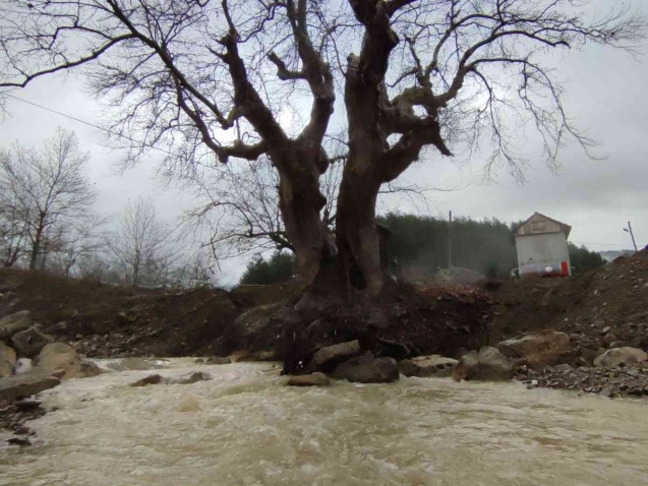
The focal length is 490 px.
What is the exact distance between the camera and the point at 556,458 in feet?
9.45

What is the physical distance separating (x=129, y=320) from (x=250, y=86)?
10117mm

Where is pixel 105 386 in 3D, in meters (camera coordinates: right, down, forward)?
(-2.80, 1.86, 6.56)

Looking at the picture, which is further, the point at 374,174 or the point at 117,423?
the point at 374,174

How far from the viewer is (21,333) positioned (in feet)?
31.3

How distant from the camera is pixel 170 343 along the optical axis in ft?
45.5

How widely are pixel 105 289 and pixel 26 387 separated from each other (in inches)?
557

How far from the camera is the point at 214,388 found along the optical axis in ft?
21.4

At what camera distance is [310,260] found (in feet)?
31.1

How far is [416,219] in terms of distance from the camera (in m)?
26.9

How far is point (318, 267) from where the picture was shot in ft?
31.1

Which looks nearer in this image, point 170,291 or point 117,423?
point 117,423

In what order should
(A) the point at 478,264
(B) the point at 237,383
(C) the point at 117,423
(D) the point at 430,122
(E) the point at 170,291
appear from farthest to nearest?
(A) the point at 478,264, (E) the point at 170,291, (D) the point at 430,122, (B) the point at 237,383, (C) the point at 117,423

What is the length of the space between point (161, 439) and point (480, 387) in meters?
3.77

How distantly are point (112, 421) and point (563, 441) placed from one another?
12.7ft

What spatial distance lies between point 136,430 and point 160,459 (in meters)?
1.03

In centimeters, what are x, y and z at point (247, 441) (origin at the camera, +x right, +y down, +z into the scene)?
(-56, 148, 370)

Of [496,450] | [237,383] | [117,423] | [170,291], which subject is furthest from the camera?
[170,291]

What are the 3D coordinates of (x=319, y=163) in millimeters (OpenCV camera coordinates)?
(-65, -1570, 9645)

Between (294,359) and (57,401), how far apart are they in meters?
3.56

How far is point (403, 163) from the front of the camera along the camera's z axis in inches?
351

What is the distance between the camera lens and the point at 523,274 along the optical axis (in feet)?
68.1
